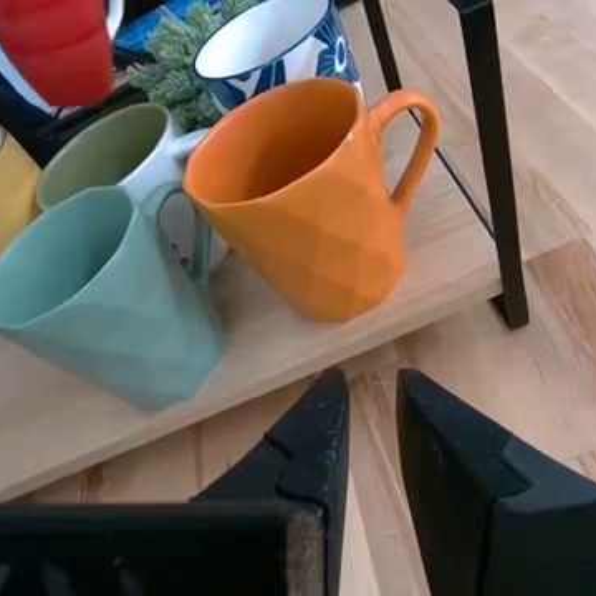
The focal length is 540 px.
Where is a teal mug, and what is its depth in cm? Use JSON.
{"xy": [91, 297], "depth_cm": 22.4}
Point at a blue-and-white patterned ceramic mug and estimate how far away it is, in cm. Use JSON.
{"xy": [272, 30], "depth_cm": 31.0}
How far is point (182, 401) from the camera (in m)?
0.295
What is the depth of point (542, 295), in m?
0.303
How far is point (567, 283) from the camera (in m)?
0.301
